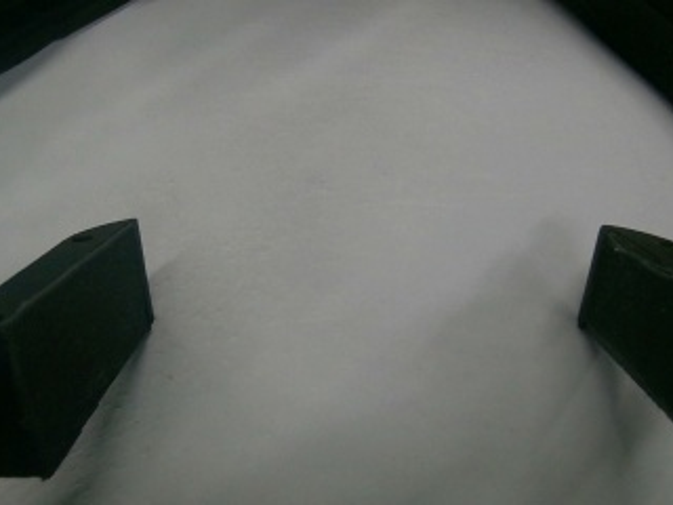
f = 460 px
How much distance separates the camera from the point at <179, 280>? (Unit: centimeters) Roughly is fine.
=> The camera is 10cm from the point at <179, 280>.
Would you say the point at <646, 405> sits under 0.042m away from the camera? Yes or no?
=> No
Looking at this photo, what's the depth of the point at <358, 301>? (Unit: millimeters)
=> About 99mm.
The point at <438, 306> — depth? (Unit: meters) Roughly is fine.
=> Somewhere near 0.10m.
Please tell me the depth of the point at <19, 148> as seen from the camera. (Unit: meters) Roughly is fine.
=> It's 0.11m away.
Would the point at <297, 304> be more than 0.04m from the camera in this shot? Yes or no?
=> Yes
